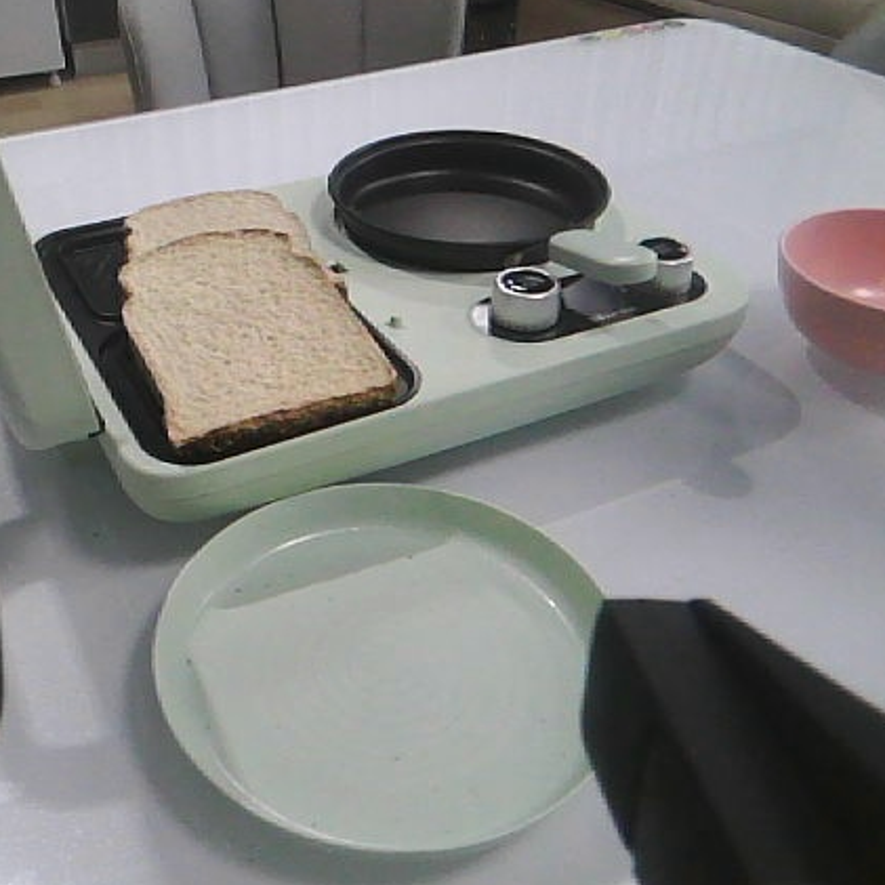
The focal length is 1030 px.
1. Would the bread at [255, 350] turn out narrow enough for fingers spreading to 20 centimetres?
Yes.
2. Looking at the picture, is the green plate at [371, 648] down or up from the pink bowl at [871, 276]? Just say which.
down
3. The pink bowl at [871, 276] is the goal; which way does the green plate at [371, 648] move relative to the camera: farther or closer?
farther
4. When the pink bowl at [871, 276] is moved to the bread, does it go right or left in the photo?
left
5. If the green plate at [371, 648] marks the destination, how far should the bread at [255, 350] travel left/right, up/down and forward/back as the camera sees it? Give it in centimetres.
right: 4.9, down: 12.5, back: 5.1
